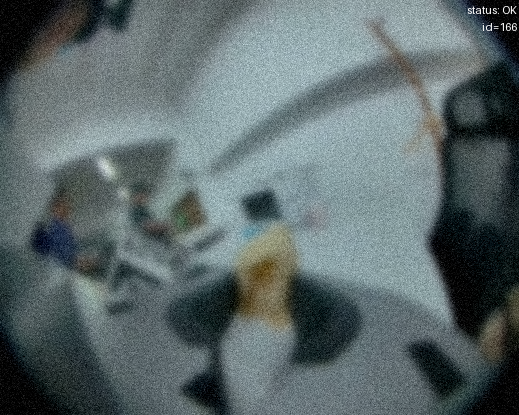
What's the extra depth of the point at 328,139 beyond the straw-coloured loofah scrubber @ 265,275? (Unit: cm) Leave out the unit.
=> 66.1
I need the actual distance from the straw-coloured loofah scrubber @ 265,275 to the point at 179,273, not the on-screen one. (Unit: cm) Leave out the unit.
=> 14.0
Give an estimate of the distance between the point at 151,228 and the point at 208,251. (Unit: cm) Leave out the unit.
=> 112.0
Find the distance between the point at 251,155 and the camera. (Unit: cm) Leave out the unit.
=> 122.0
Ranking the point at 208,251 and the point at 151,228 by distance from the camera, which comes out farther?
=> point at 151,228
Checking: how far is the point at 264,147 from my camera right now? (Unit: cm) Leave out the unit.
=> 109.6
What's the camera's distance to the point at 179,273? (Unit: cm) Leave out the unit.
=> 14.9
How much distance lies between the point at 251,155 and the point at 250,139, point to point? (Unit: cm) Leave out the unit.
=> 16.6
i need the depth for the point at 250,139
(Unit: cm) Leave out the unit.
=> 113.4
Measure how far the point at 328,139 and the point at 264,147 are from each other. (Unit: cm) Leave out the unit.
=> 55.9
